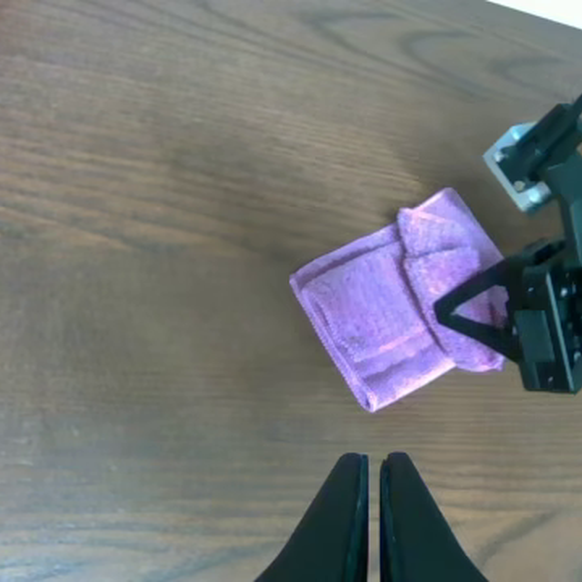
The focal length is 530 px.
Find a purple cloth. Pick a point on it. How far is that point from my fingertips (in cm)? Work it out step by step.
Where the fingertips would meet: at (365, 478), depth ≈ 9.5 cm
Purple cloth: at (372, 285), depth ≈ 38.2 cm
Forward = object depth − fingertip depth = 38.2 − 9.5 = 28.7 cm
Right of the fingertips ≈ 0.3 cm
Down from the fingertips ≈ -3.9 cm
Distance = √(forward² + right² + down²) = √(28.7² + 0.3² + (-3.9)²) = 29.0 cm
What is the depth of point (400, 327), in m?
0.376
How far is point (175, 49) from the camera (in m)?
0.412
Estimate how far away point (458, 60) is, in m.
0.529
